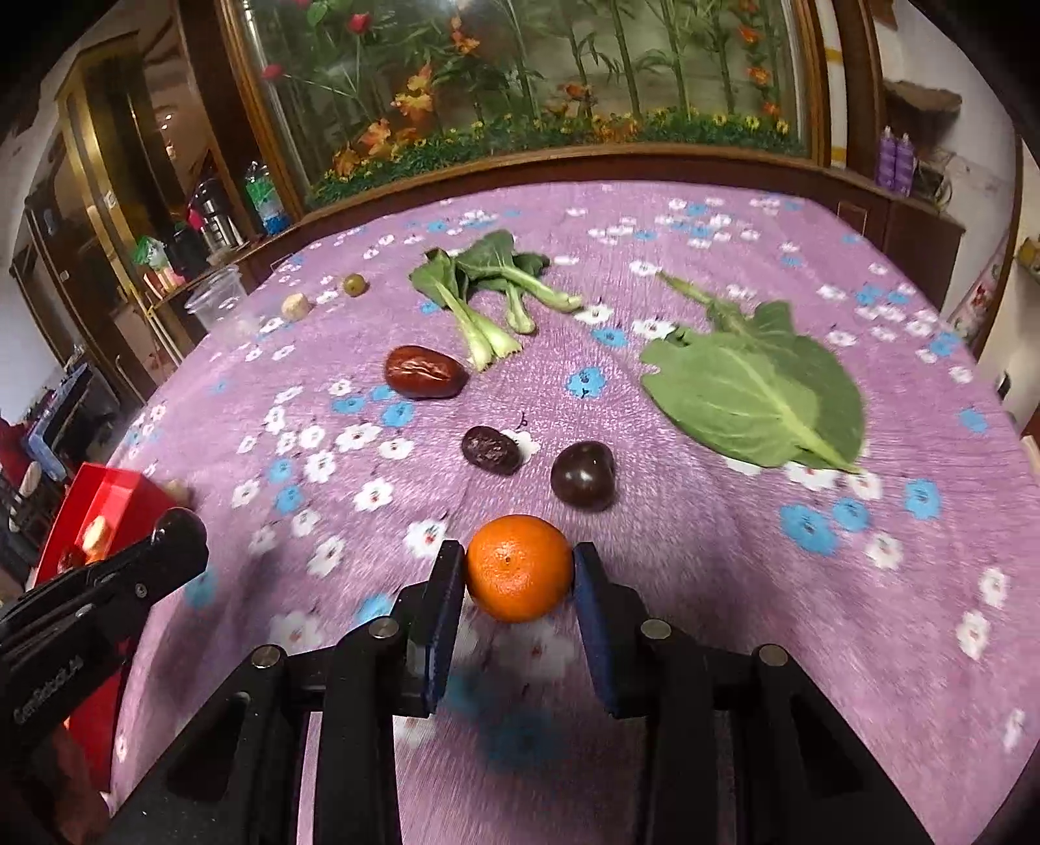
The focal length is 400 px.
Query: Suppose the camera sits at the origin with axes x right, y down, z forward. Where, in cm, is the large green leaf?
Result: 11.7, -3.0, 16.2
